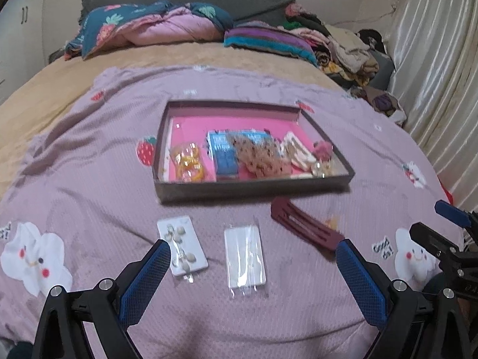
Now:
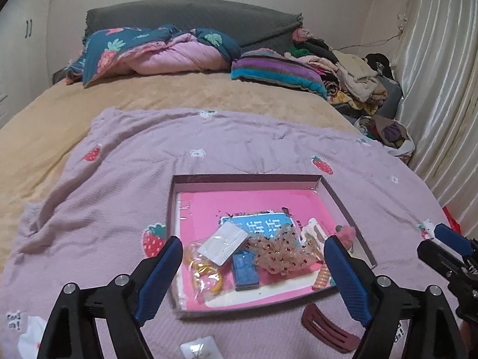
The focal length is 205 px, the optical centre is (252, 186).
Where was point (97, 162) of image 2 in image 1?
[100, 102]
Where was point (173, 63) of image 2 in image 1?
[169, 34]
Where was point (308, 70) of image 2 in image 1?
[299, 40]
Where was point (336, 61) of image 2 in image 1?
[328, 34]
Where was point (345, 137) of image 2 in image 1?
[330, 92]
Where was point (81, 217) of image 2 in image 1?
[84, 136]
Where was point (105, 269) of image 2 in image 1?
[101, 174]
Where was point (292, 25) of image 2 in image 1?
[285, 0]
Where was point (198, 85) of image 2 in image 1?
[192, 51]
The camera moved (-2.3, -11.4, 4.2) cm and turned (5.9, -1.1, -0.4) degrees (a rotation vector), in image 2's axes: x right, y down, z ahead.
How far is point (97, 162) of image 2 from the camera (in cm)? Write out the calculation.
Match in image 1: (100, 102)
Lens distortion: too large to triangulate
Estimated depth ~ 34.2 cm
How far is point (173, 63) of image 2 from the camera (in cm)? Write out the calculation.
Match in image 1: (169, 34)
Lens distortion: too large to triangulate
Estimated depth ~ 94.7 cm
